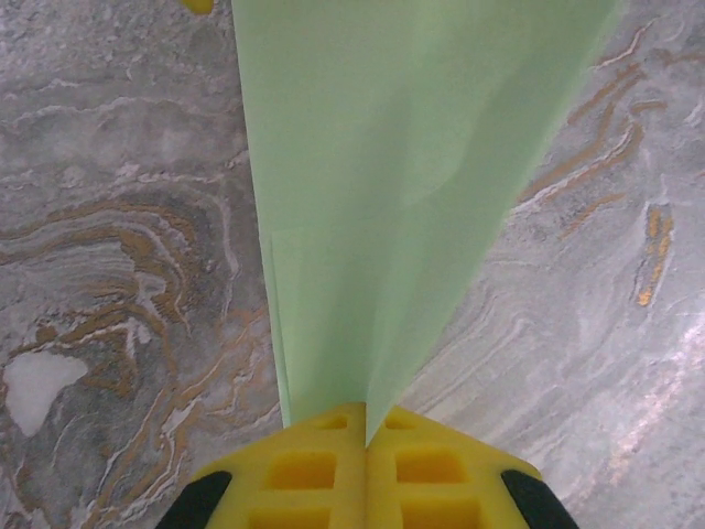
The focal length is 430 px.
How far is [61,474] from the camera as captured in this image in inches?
3.98

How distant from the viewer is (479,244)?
10.0cm

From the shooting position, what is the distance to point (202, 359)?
102mm

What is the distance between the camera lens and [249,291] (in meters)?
0.10

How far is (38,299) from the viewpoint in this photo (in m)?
0.11

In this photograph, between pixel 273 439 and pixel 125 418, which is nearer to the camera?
pixel 273 439

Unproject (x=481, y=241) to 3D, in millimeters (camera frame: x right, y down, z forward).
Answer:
(29, -5, 100)

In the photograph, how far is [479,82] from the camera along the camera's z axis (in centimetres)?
10.4

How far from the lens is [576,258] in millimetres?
98

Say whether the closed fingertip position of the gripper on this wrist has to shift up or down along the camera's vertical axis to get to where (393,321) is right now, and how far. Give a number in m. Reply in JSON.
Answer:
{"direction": "up", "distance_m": 0.022}

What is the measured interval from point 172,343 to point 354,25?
9.0 cm

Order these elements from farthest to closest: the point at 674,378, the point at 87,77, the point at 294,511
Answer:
the point at 87,77
the point at 674,378
the point at 294,511

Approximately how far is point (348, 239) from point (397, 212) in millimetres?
13

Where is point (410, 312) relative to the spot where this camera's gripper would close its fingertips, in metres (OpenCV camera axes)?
(0.010, -0.024, 0.005)

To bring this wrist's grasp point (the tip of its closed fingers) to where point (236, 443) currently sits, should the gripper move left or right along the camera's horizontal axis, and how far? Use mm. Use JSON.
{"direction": "left", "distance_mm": 29}

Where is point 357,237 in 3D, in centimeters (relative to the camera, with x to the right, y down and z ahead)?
(0.0, -0.6, 10.0)

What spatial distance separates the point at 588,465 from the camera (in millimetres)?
91

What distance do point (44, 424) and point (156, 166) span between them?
69mm

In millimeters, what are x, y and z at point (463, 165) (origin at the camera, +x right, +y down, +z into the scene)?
(25, -23, 102)

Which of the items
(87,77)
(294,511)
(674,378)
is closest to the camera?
(294,511)

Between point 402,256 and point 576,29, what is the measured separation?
73mm

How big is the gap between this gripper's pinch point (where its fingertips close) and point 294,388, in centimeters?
1.8

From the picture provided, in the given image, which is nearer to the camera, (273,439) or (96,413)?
(273,439)

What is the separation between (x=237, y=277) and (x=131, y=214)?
34mm

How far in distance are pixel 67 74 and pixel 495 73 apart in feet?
0.38

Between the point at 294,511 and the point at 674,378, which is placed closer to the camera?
the point at 294,511

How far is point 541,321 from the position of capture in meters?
0.10
